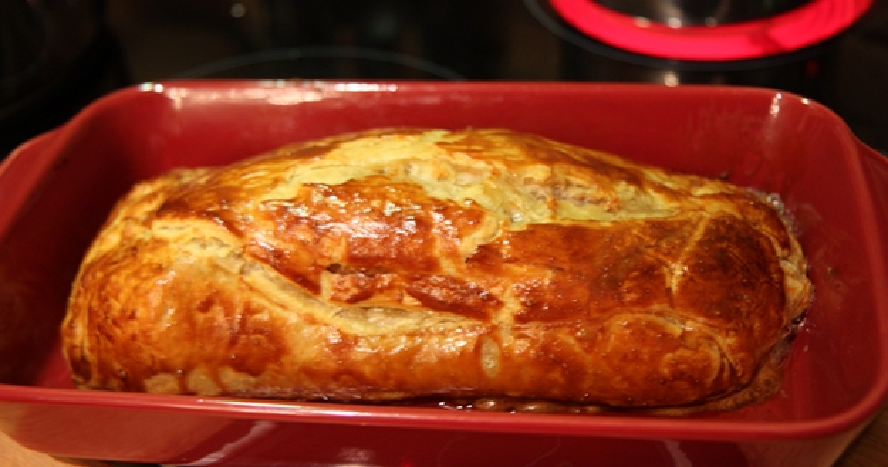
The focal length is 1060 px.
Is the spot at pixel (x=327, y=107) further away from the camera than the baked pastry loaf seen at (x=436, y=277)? Yes
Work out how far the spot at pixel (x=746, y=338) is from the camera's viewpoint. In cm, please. The camera is 38.8 centimeters from the spot at pixel (x=746, y=338).
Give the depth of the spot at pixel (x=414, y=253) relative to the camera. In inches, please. 15.6 inches, roughly.
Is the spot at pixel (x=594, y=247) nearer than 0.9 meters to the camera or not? Yes
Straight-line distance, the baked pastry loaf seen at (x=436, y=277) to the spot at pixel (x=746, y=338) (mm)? Somewhere around 116 millimeters.
